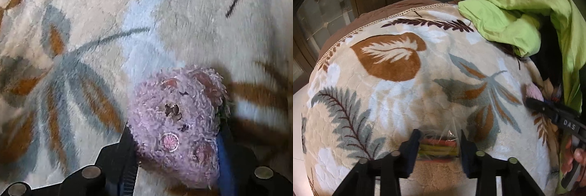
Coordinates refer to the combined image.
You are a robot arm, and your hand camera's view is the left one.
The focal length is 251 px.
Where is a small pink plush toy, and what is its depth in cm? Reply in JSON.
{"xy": [178, 125], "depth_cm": 9.9}
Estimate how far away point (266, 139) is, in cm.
11.0
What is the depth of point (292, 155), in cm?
9.8
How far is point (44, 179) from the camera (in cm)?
13.3
